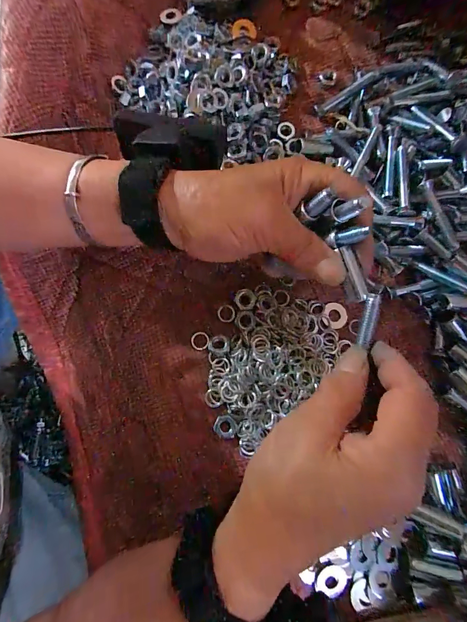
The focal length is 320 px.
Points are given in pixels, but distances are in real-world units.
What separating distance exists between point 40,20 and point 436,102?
1.108 ft

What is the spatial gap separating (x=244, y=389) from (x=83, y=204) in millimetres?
166

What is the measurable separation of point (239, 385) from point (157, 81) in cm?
26.7

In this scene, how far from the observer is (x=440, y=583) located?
21.2 centimetres

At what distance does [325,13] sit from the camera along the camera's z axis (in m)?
0.320

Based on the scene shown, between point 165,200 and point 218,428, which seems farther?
point 218,428

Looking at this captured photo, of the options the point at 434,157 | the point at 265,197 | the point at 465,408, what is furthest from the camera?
the point at 434,157

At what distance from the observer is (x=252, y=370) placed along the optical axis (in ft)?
0.792

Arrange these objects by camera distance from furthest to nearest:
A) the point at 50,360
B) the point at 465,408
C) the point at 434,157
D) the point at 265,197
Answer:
the point at 50,360 → the point at 434,157 → the point at 465,408 → the point at 265,197

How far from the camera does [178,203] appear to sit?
0.182 m

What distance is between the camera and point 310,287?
0.260 m

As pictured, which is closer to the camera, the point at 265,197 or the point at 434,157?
the point at 265,197

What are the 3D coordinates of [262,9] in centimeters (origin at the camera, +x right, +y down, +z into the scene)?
(2.7, -28.8, 30.8)

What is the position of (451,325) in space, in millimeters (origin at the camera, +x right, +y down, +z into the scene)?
(167, 11, 247)

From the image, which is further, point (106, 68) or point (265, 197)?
point (106, 68)

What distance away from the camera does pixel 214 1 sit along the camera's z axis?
29.1 centimetres

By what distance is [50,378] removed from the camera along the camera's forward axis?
315 mm

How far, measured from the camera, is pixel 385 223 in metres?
0.258

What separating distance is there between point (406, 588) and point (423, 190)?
285 millimetres

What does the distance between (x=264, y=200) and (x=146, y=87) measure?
0.197m

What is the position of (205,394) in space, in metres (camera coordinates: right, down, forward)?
(-0.022, 0.064, 0.247)

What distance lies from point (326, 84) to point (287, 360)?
258 millimetres

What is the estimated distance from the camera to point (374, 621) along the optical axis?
210 millimetres
